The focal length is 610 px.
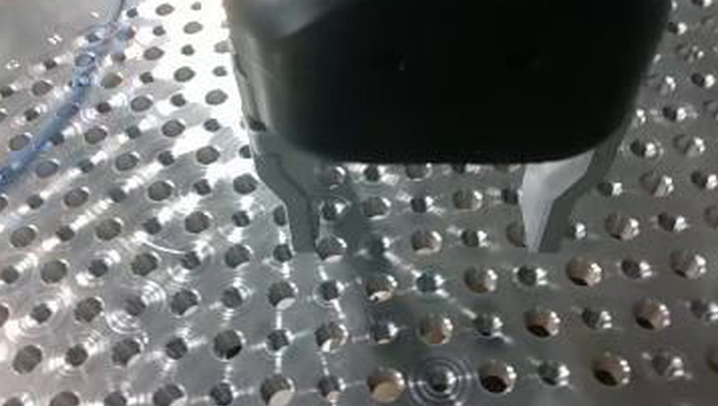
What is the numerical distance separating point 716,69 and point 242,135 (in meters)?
0.17

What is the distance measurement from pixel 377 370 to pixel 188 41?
16.1cm

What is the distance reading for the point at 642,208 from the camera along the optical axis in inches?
7.06

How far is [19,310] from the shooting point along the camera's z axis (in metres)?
0.18

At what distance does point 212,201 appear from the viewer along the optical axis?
20.0 cm

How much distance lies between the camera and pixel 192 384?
6.41 inches

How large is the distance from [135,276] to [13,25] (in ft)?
0.50

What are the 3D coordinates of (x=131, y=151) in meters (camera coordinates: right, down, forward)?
(-0.079, -0.018, 0.217)

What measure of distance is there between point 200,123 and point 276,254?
66mm

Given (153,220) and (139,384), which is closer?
(139,384)

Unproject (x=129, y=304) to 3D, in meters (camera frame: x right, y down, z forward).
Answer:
(-0.067, 0.030, 0.180)

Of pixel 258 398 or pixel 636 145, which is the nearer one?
pixel 258 398

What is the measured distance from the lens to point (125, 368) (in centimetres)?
16.8

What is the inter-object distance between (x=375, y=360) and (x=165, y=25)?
173 millimetres

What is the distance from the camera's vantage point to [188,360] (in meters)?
0.17

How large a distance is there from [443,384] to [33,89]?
7.68 inches

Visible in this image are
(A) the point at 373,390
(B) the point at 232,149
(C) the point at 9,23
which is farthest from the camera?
(C) the point at 9,23

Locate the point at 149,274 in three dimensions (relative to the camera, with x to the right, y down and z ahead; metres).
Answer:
(-0.063, 0.022, 0.186)

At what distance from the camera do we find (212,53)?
245 millimetres

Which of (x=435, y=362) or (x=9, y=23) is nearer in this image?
(x=435, y=362)

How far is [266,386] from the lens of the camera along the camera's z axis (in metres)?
0.16

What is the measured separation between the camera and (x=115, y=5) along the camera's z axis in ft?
0.89

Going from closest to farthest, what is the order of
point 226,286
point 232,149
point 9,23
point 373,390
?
point 373,390 → point 226,286 → point 232,149 → point 9,23
